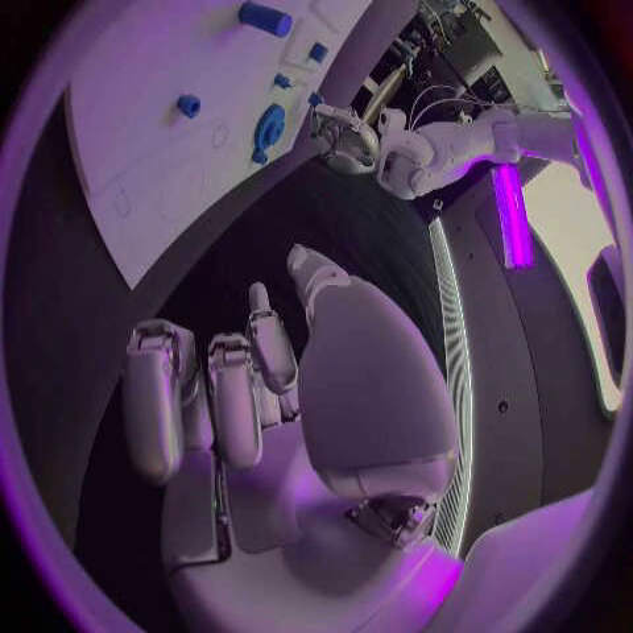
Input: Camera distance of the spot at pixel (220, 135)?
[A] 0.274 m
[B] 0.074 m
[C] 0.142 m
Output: [C] 0.142 m
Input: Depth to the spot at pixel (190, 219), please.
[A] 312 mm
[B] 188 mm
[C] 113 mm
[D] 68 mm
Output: [B] 188 mm
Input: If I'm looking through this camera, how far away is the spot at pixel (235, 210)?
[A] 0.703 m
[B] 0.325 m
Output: [B] 0.325 m
